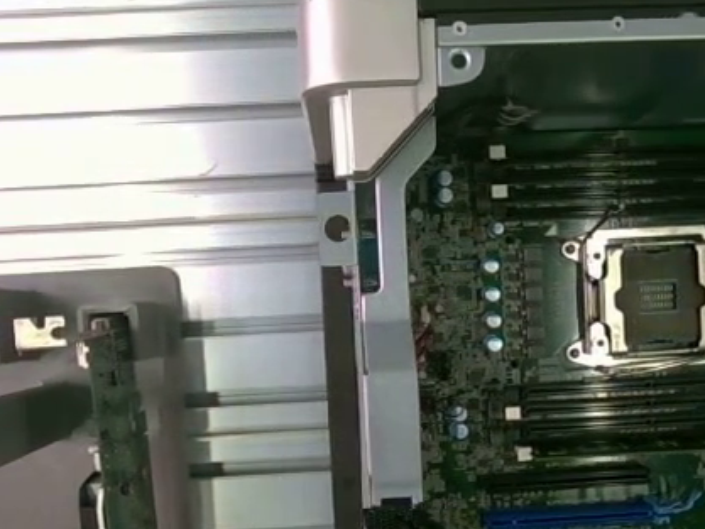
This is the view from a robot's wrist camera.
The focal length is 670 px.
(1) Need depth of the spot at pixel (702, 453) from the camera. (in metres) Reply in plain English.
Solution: Approximately 0.35m.
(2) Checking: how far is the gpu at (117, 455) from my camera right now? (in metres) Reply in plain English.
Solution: Somewhere near 0.30m.
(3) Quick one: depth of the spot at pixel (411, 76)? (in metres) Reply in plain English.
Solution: Its depth is about 0.21m.
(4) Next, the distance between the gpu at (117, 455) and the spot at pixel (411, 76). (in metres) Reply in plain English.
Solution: It comes to 0.21m.
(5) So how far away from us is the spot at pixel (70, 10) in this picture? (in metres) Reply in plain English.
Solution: Its depth is about 0.38m.
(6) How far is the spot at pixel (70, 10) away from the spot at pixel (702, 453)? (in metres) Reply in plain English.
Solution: ~0.43m
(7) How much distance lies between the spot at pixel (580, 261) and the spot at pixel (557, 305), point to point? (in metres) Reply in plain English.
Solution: Best guess: 0.03m.
